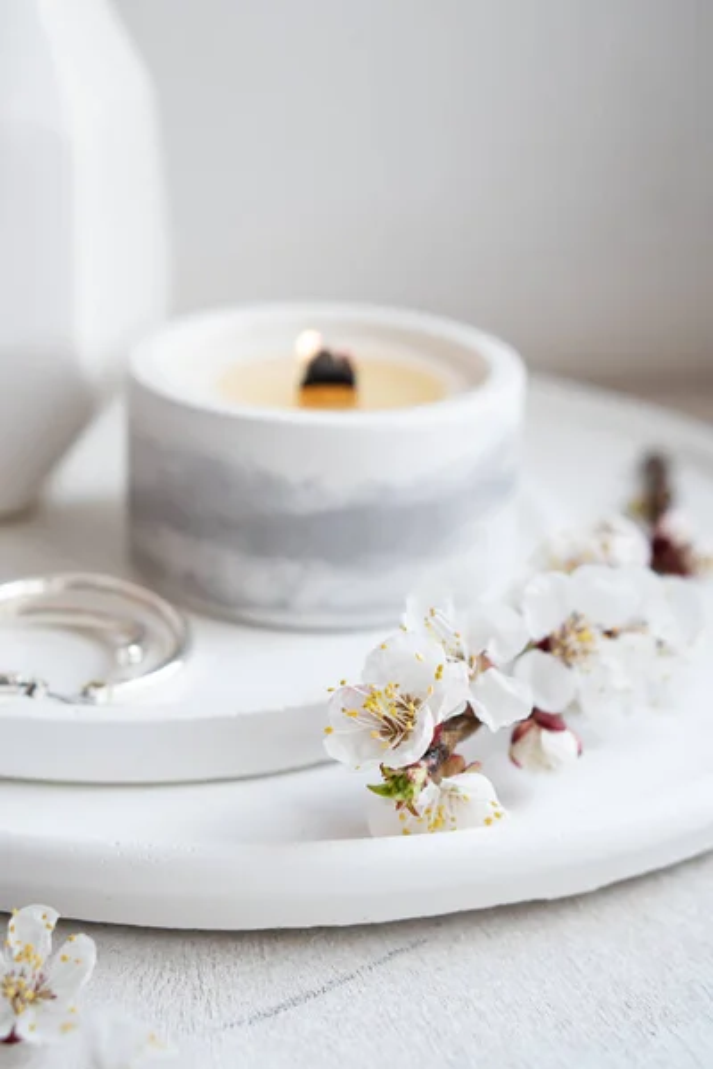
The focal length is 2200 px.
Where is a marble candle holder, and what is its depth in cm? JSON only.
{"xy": [321, 469], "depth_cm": 49.0}
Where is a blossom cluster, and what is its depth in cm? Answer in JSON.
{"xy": [510, 677], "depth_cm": 44.2}
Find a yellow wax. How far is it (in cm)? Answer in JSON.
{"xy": [368, 383], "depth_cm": 55.1}
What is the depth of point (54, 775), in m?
0.44
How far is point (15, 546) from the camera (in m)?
0.54
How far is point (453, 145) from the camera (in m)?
0.69
